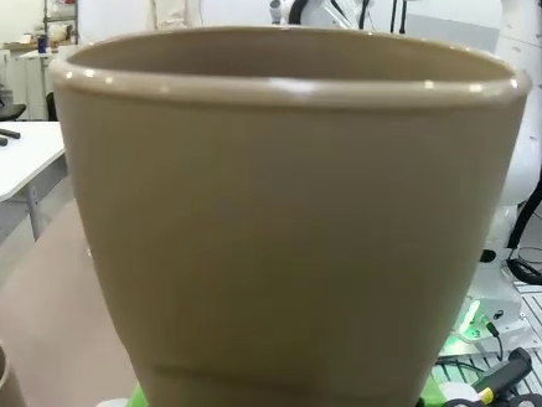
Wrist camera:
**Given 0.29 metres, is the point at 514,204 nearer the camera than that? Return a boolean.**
False

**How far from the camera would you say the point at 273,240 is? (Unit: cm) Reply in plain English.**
The point at 273,240 appears at a camera distance of 6.0 centimetres.

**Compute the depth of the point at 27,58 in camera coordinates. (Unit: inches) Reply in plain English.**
The estimated depth of the point at 27,58 from the camera is 143.0 inches.

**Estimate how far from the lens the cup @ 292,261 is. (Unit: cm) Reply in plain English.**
The depth of the cup @ 292,261 is 6.1 centimetres.

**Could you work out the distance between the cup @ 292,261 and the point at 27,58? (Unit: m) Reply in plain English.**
distance from the cup @ 292,261 to the point at 27,58 is roughly 4.442 metres

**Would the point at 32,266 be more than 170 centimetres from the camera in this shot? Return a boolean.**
False

